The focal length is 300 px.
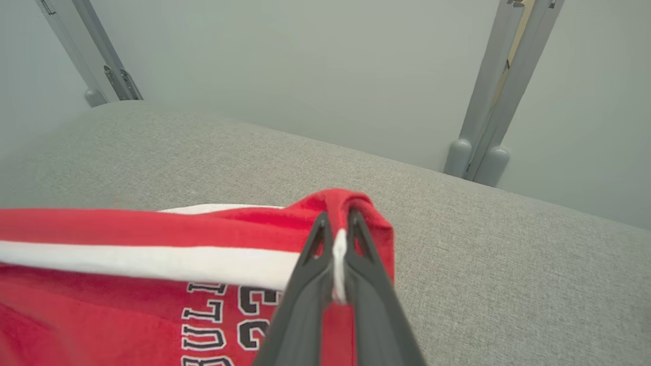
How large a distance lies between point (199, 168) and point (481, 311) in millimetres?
304

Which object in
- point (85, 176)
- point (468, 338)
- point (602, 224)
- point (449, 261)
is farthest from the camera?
point (85, 176)

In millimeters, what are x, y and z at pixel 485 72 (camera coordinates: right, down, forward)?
(255, -176, 481)

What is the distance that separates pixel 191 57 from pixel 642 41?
0.84m

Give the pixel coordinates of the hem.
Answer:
(340, 208)

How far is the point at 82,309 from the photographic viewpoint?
15.4 cm

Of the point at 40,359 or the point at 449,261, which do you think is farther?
the point at 449,261

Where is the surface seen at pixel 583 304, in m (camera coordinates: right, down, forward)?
(0.189, 0.089, 0.210)

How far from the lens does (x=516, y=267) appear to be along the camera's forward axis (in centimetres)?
23.6

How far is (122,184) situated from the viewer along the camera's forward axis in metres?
0.33

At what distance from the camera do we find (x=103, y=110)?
0.49m

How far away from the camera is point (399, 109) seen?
59.1 centimetres

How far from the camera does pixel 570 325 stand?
0.652 ft

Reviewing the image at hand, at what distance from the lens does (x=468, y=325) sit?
0.20m

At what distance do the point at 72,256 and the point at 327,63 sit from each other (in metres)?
0.54

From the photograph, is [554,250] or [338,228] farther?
[554,250]

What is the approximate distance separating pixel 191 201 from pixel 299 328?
27.1 centimetres

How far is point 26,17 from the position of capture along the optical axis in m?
0.66
